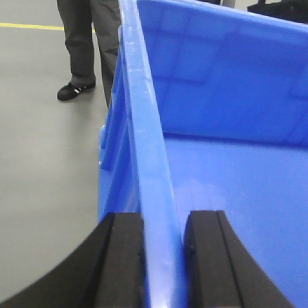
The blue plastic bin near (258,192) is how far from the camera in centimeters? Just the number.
38.0

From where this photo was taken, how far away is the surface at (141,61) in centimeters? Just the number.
21.9

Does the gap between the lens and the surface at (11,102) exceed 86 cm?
yes

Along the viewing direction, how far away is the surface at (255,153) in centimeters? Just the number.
41.7

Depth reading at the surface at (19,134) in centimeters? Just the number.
158.4

